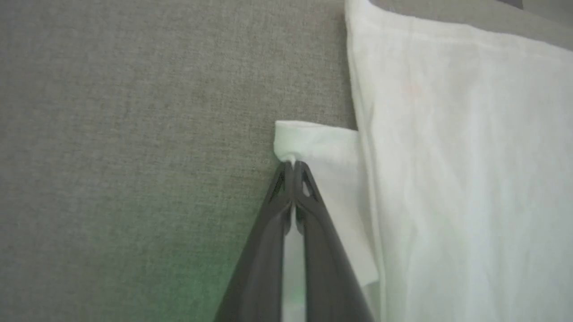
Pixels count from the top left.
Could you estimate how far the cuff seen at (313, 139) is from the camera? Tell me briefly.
It's roughly 11.3 centimetres from the lens.
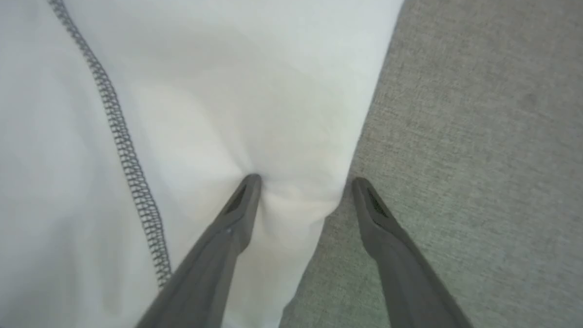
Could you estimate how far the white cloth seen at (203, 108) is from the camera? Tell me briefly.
It's roughly 10.9 centimetres from the lens.
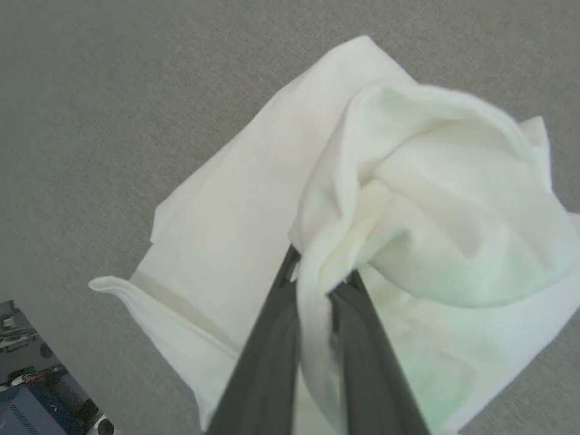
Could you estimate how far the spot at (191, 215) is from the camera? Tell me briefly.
It's roughly 17.7 centimetres from the lens.
